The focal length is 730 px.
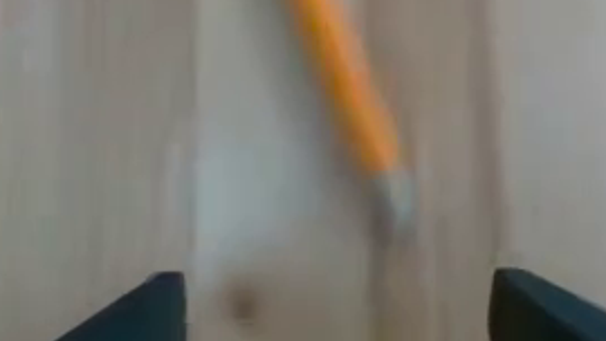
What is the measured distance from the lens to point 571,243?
0.13m

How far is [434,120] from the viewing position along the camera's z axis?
136 mm

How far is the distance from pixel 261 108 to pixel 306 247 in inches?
1.06

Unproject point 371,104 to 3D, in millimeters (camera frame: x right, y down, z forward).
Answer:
(12, -12, 133)

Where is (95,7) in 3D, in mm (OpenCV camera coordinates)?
(-40, -31, 139)

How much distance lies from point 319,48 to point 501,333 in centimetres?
6.0

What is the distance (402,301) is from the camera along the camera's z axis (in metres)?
0.13

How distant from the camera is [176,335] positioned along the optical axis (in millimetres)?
93

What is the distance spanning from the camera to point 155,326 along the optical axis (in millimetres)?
85

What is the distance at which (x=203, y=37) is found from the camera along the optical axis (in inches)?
5.44

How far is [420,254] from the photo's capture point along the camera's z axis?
13.3cm

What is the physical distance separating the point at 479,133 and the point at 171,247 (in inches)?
2.37

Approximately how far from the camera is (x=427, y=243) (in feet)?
0.44

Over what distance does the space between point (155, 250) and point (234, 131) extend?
1.04 inches

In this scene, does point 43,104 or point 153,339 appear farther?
point 43,104

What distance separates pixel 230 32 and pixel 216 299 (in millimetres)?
50

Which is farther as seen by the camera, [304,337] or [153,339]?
[304,337]

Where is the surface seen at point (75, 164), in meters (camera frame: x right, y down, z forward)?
(-0.043, -0.001, 0.136)

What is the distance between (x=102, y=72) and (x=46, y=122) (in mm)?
14

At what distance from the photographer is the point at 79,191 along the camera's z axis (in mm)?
136

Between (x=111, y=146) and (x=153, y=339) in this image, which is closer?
(x=153, y=339)
